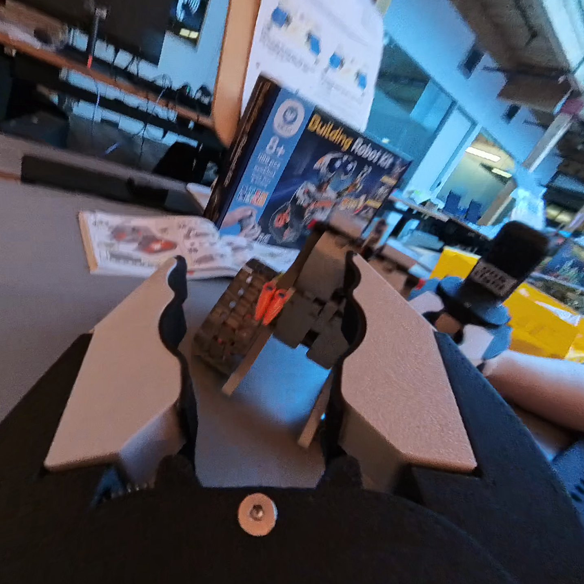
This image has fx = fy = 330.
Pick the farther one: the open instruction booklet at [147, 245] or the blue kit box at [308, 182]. The blue kit box
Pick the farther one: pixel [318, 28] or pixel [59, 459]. Pixel [318, 28]
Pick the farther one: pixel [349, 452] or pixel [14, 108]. Pixel [14, 108]
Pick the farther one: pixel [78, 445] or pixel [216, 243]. Pixel [216, 243]
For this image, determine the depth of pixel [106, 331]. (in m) Roughly 0.088 metres
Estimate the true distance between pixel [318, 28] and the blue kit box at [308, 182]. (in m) Roughly 0.257 metres
